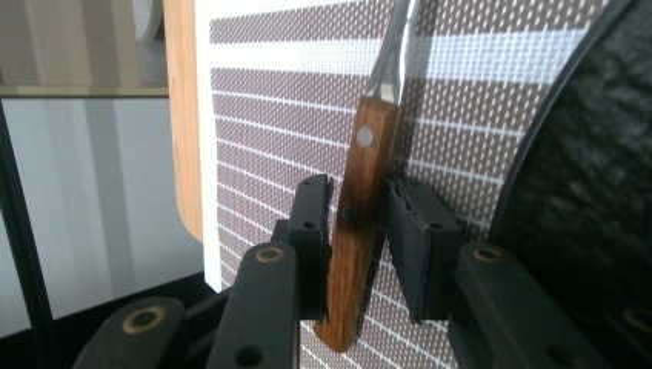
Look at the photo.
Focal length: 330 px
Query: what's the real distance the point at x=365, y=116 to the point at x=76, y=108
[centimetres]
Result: 116.7 cm
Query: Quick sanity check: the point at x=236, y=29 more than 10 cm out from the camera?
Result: yes
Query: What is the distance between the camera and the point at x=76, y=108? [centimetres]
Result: 96.6 cm
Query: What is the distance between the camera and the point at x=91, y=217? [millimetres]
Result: 1040 mm
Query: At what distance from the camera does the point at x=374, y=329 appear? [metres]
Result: 0.125 m
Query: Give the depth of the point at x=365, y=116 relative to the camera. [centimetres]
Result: 8.9 cm
